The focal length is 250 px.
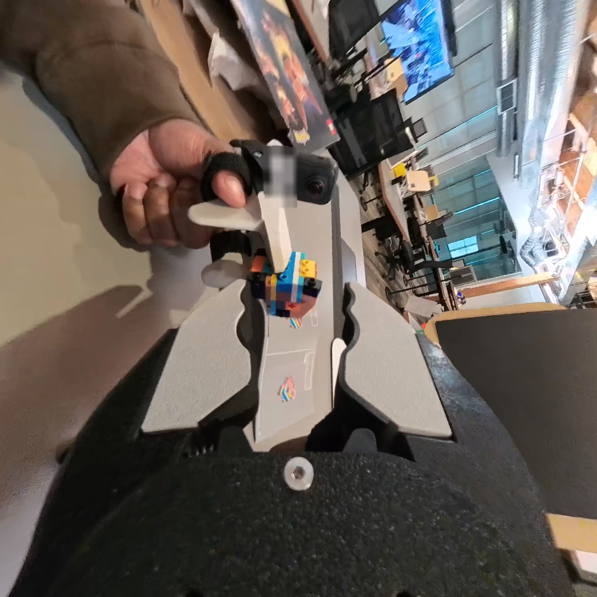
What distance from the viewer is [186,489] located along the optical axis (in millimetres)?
47

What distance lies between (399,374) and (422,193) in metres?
5.548

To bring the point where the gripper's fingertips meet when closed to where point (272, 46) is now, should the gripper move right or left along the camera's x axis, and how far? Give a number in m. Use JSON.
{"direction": "left", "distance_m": 0.039}

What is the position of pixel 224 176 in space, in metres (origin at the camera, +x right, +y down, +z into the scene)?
(-0.046, -0.077, 0.157)

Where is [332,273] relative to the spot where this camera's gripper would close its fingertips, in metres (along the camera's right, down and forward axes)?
(0.075, -0.047, 0.407)

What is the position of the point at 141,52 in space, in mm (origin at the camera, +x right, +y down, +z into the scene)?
(-117, -183, 186)

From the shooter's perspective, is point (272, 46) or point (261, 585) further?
point (272, 46)

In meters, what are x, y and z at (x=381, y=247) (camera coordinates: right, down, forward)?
(1.475, -0.912, 4.441)

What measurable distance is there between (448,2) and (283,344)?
6003 mm

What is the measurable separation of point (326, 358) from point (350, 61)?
4680 mm

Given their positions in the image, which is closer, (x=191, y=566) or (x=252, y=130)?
(x=191, y=566)

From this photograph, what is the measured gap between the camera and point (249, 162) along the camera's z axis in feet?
0.590

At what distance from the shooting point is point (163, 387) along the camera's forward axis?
0.070 m

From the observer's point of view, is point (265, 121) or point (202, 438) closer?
point (202, 438)

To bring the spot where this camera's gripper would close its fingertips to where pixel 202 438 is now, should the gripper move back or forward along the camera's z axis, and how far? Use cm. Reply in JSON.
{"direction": "back", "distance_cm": 8.1}

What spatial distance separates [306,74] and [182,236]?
19.45 inches

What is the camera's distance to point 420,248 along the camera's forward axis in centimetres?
434.3

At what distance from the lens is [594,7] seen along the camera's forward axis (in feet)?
10.289

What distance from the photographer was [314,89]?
0.505 meters

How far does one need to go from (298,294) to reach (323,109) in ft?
1.779

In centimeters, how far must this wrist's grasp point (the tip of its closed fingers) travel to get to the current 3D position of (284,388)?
22.1

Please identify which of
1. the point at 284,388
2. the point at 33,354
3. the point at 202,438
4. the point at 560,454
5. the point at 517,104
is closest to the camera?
the point at 202,438

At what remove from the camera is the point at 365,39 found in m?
3.506

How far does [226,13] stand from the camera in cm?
38.1

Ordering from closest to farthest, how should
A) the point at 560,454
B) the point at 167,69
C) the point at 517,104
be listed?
the point at 167,69 < the point at 560,454 < the point at 517,104

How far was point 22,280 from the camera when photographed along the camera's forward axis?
0.163 m

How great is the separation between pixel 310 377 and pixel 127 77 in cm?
37.1
